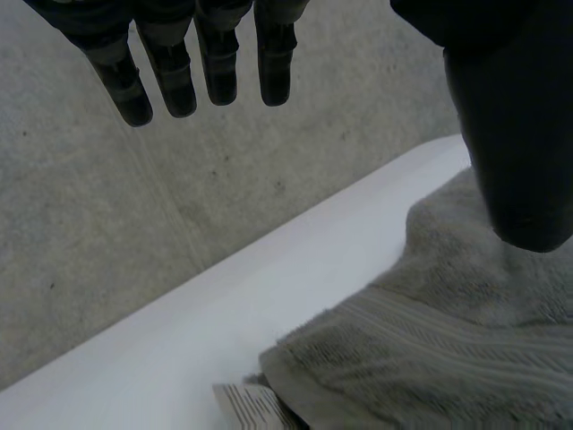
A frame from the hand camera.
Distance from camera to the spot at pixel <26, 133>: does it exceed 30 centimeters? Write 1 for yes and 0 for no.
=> 1
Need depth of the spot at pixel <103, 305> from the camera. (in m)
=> ~0.555 meters
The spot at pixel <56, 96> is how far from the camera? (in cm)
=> ~52.7 centimeters
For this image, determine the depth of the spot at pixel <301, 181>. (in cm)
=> ~73.7 centimeters
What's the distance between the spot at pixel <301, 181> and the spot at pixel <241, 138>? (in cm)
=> ~15.4 centimeters
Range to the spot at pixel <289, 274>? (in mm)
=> ~436 millimeters
